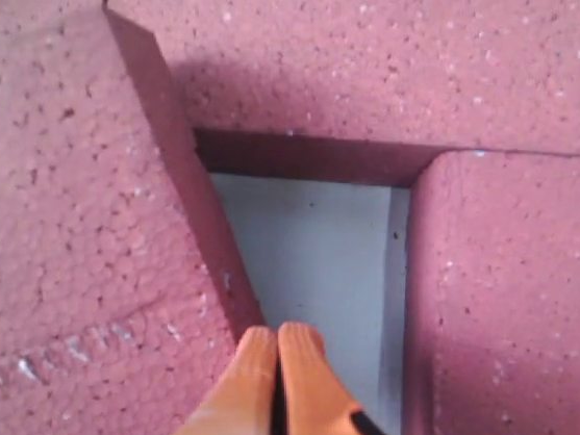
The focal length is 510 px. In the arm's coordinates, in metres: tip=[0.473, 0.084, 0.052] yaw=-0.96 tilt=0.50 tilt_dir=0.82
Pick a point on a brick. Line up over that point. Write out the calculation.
Brick: pixel (102, 299)
Going straight down, the gripper lands at: (289, 351)
Offset right in the image: about -0.041 m
Offset up in the image: about 0.015 m
Image right, in the arm's axes = (cos(yaw), sin(yaw)) = (cos(-0.96), sin(-0.96)) = (0.574, -0.819)
Image up, in the arm's axes = (-sin(yaw), cos(yaw)) = (0.819, 0.574)
Move = offset right * image right + offset up * image up = -0.041 * (0.574, -0.819) + 0.015 * (0.819, 0.574) = (-0.011, 0.042) m
Goal = tip + move = (0.473, 0.084) + (-0.011, 0.042) = (0.462, 0.126) m
Length of the move = sqrt((-0.011)^2 + 0.042^2) = 0.043 m
Lined up before moving (within 0.02 m)? 0.043 >= 0.02, so no
